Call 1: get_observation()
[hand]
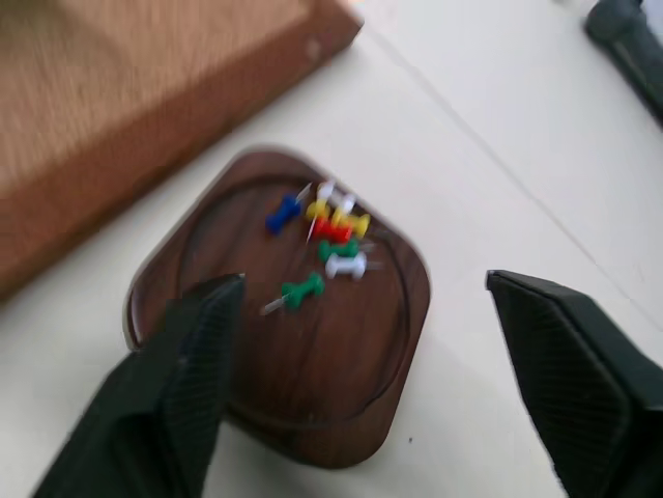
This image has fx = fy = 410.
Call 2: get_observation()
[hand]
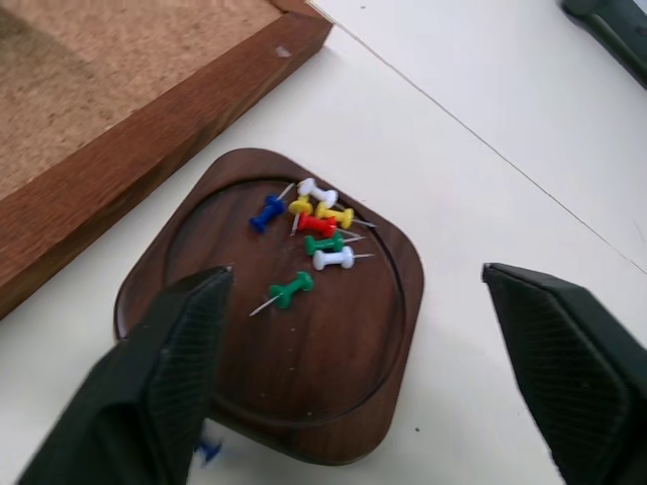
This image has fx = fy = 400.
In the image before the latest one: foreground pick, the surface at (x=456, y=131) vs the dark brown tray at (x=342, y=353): The dark brown tray at (x=342, y=353)
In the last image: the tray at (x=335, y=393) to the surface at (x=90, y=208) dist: 9.0 centimetres
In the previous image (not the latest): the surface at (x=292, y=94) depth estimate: 17.7 centimetres
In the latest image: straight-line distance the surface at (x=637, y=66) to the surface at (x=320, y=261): 48.2 centimetres
